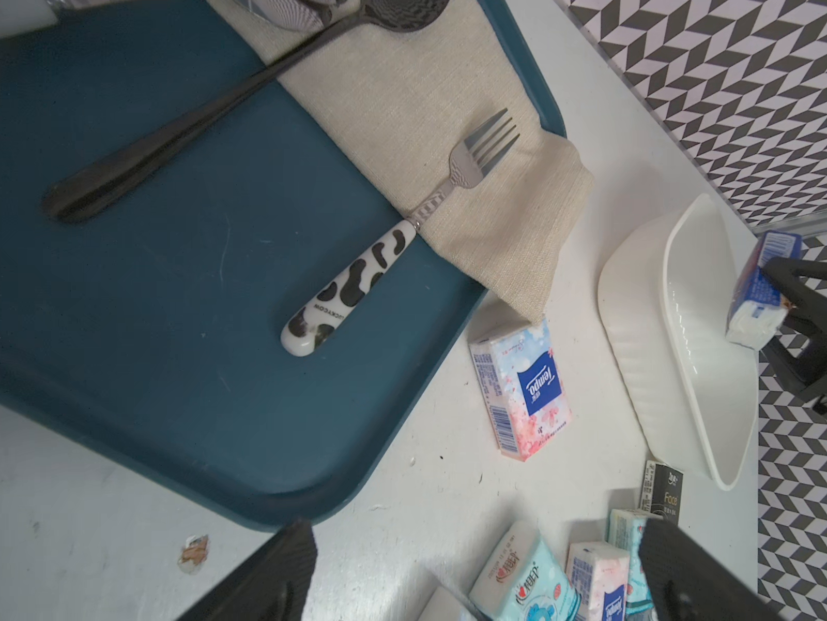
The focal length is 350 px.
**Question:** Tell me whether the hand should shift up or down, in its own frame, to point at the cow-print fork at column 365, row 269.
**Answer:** up

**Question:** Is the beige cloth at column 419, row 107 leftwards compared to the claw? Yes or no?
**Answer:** yes

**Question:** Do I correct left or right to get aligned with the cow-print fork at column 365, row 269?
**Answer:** left

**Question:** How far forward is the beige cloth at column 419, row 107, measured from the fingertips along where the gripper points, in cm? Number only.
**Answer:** 16.1

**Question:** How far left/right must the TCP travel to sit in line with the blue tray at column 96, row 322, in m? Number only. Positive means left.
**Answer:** 0.126

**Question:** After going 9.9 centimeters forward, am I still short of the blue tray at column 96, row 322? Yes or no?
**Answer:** no

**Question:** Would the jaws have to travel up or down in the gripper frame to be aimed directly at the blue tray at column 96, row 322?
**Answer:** up

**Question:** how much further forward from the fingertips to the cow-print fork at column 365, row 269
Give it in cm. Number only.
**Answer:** 9.9

